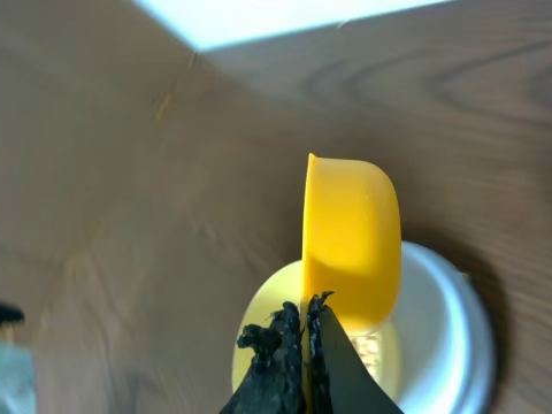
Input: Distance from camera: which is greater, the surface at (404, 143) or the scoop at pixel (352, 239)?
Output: the surface at (404, 143)
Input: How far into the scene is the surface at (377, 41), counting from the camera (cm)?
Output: 43.9 centimetres
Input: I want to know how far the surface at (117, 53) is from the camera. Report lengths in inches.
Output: 32.8 inches
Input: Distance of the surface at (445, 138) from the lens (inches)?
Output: 12.5 inches
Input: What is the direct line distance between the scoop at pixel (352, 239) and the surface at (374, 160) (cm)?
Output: 27.6 centimetres
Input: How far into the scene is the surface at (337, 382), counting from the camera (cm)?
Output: 6.2 centimetres
